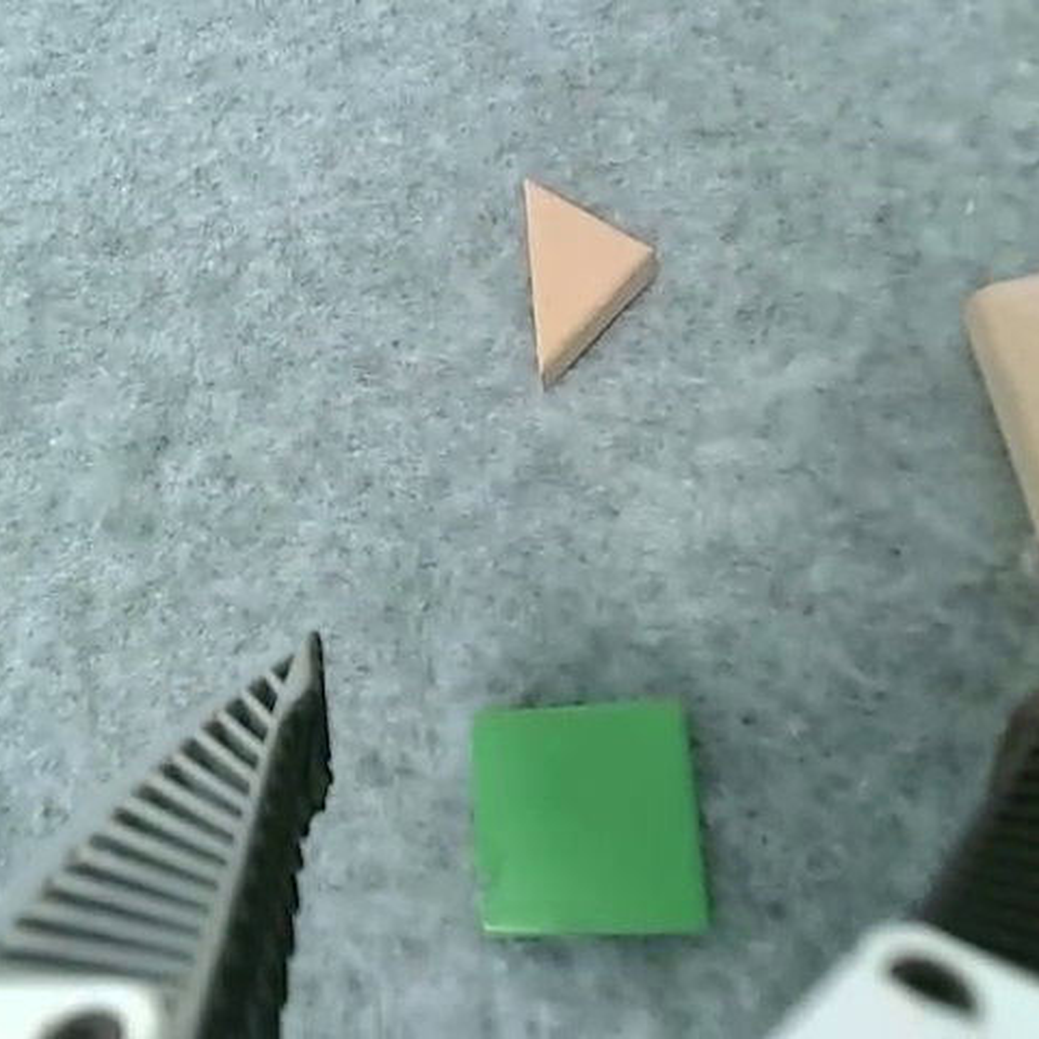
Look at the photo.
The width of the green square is 0.036 metres.
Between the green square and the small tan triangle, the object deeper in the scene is the small tan triangle.
